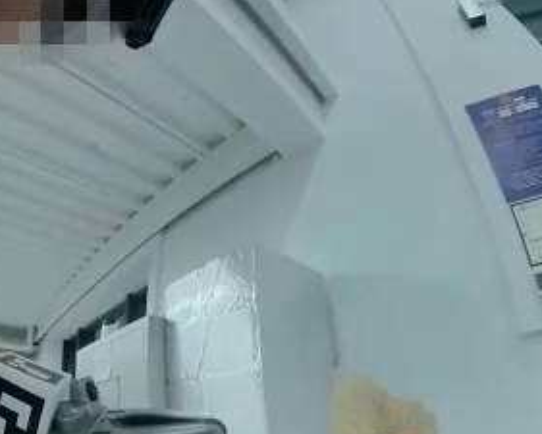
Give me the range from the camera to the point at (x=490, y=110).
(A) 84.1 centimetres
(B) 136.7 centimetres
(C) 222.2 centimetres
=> (A) 84.1 centimetres
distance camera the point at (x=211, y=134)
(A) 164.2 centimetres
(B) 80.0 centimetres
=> (A) 164.2 centimetres
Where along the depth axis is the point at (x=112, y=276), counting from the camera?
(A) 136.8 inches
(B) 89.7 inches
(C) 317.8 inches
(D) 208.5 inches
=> (B) 89.7 inches
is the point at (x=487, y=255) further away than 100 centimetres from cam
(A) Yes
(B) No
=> (B) No
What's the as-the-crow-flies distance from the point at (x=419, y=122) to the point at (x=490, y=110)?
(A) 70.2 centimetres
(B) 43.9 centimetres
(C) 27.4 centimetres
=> (C) 27.4 centimetres
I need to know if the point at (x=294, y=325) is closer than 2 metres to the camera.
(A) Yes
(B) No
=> (A) Yes
